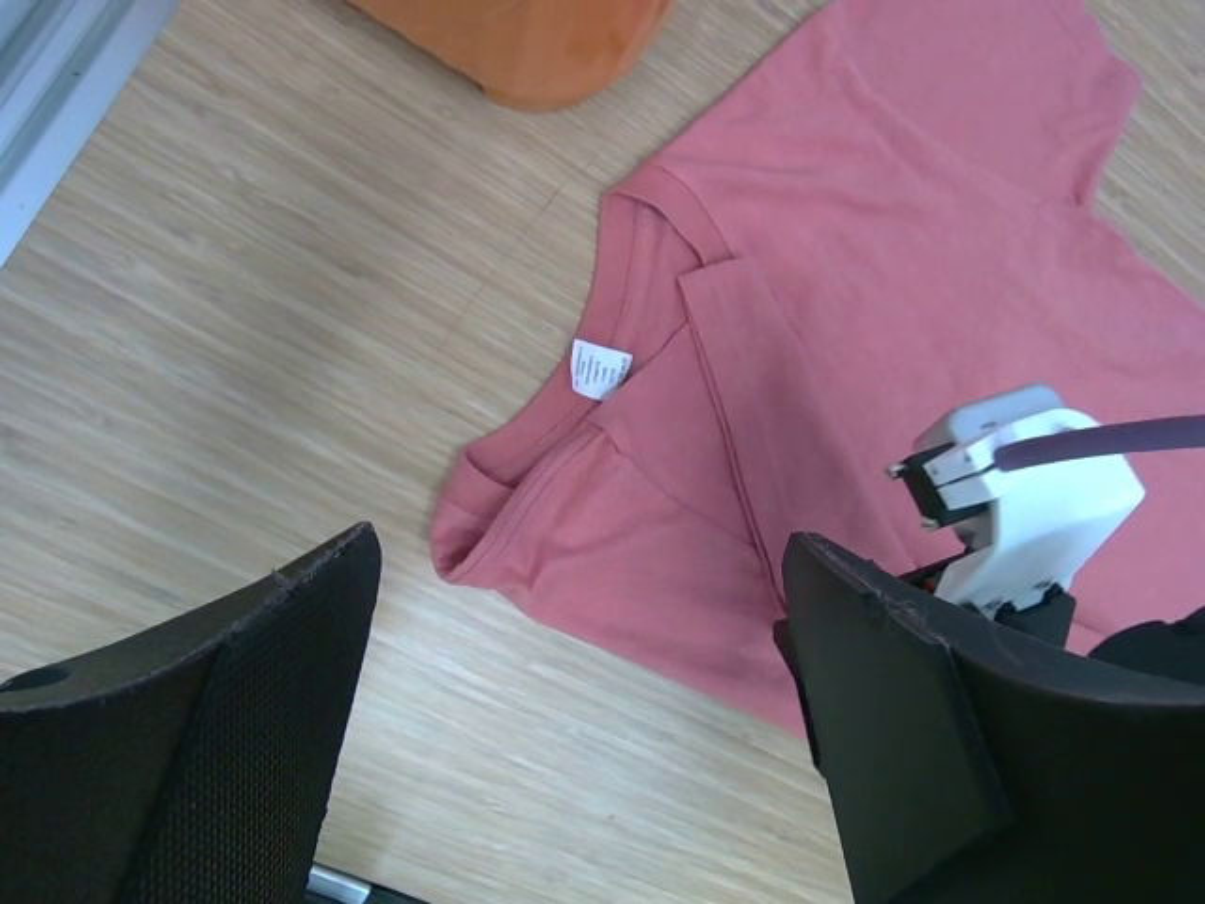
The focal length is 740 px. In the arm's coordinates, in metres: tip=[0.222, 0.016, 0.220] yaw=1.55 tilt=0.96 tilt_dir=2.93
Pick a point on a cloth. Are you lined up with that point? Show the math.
Cloth: at (868, 249)
Spot straight below the gripper: (473, 519)
Offset right in the image ≈ 0.218 m
Offset up in the image ≈ 0.149 m
Image right, in the arm's axes = (cos(yaw), sin(yaw)) = (cos(1.55), sin(1.55)) = (0.021, 1.000)
Image up, in the arm's axes = (-sin(yaw), cos(yaw)) = (-1.000, 0.021)
Move = offset right × image right + offset up × image up = 0.218 × (0.021, 1.000) + 0.149 × (-1.000, 0.021) = (-0.144, 0.221) m
Target = tip + move = (0.222, 0.016) + (-0.144, 0.221) = (0.078, 0.237) m
Distance to move = √((-0.144)² + 0.221²) = 0.264 m
Lined up (within 0.02 m)? 0.264 ≥ 0.02, so no
